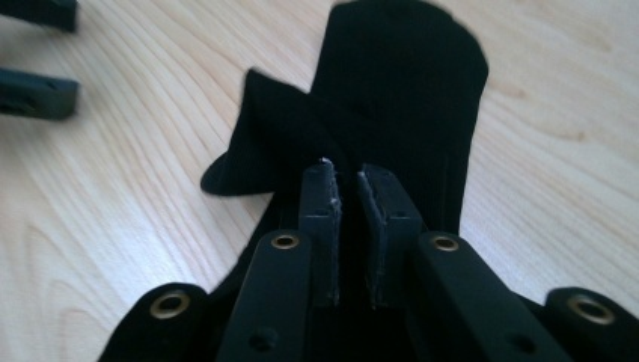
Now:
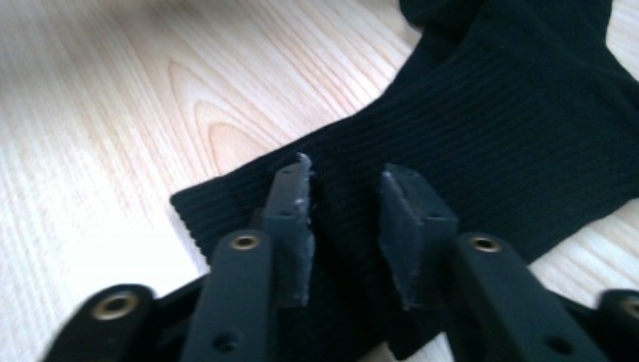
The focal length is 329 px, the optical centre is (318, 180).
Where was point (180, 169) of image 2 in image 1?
out of view
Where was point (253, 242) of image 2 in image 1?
on the gripper
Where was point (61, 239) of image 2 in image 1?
out of view
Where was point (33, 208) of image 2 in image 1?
out of view
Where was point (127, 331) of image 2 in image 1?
on the gripper
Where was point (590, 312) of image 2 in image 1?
on the gripper
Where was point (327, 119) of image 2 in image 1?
hidden
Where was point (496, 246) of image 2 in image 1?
on the gripper
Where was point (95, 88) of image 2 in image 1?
out of view
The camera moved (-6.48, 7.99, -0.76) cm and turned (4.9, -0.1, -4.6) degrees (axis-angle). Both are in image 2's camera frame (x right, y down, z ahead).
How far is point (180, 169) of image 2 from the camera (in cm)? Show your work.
In image 1: out of view, so can't triangulate
Depth ≈ 12.7 cm
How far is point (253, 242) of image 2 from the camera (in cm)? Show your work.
In image 1: it moves with the camera, so can't triangulate
Depth ≈ 6.9 cm
